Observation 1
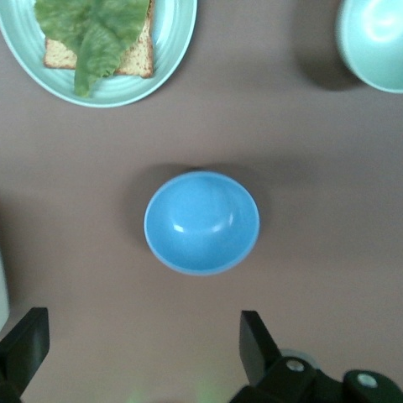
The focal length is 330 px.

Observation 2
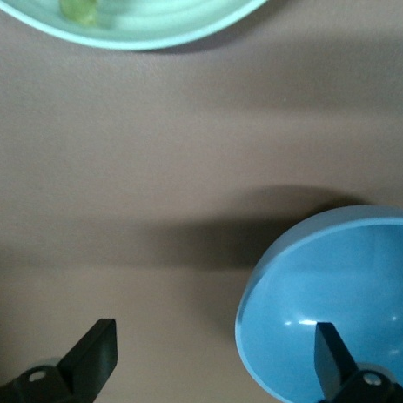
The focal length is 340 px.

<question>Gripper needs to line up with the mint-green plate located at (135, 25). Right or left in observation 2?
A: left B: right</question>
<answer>A: left</answer>
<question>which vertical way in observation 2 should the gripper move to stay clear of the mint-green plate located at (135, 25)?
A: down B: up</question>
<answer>A: down</answer>
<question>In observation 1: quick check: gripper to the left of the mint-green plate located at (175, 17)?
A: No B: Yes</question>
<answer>B: Yes</answer>
